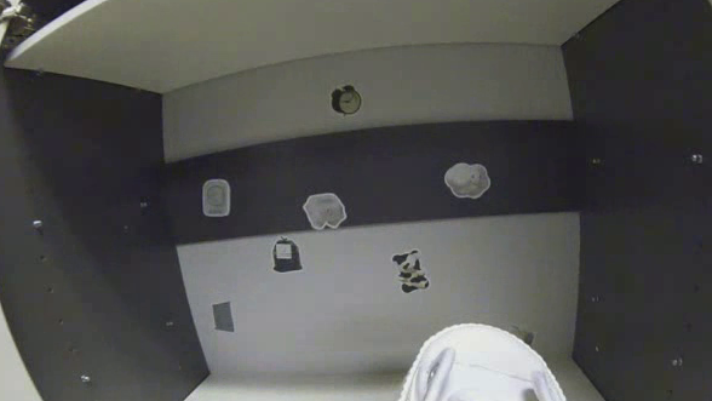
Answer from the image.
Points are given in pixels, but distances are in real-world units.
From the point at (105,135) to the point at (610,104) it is 50.0 centimetres.
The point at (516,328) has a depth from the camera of 41.4 centimetres.
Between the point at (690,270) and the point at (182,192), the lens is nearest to the point at (690,270).
